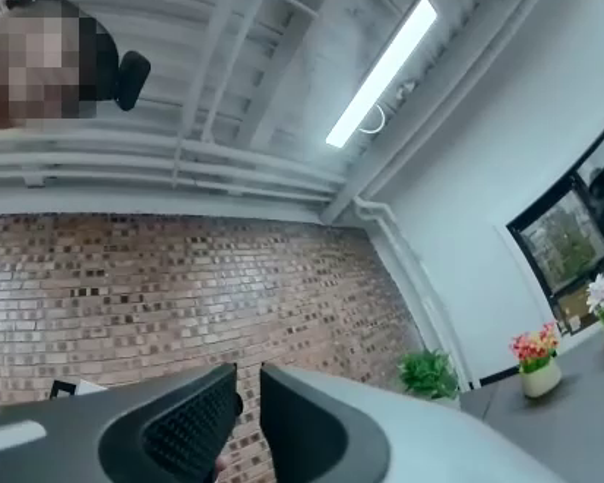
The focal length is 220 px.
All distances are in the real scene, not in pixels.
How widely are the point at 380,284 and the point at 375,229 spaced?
78.6cm

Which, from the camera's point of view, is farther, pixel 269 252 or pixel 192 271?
pixel 269 252

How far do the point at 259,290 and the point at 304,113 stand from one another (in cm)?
157.0

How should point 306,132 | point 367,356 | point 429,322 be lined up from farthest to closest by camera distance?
point 429,322
point 306,132
point 367,356

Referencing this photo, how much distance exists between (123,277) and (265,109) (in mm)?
1446

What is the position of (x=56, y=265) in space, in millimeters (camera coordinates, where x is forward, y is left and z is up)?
(767, 1347, -114)

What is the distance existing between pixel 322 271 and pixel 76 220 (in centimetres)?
197.0

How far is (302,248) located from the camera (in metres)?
2.065

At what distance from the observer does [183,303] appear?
3.704ft

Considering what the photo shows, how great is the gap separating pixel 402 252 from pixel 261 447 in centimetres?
221.8

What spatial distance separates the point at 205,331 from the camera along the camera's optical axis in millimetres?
1113

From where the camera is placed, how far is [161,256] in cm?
121.3

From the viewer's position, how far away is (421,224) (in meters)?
2.418

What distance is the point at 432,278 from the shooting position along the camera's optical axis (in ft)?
7.020

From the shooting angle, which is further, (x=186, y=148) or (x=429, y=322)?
(x=429, y=322)

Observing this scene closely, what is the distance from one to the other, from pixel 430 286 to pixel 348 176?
140.4cm

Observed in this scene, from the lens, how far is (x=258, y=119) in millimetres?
1502

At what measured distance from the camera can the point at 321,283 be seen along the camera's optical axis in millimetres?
1929

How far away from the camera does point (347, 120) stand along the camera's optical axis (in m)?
1.443

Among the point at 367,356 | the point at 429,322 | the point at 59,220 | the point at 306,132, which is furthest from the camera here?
the point at 429,322

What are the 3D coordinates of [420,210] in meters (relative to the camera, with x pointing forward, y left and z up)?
(2.434, -1.330, 0.356)

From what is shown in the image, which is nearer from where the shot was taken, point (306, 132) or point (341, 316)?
point (341, 316)

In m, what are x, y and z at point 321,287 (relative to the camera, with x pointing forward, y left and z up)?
(1.895, -0.168, -0.392)
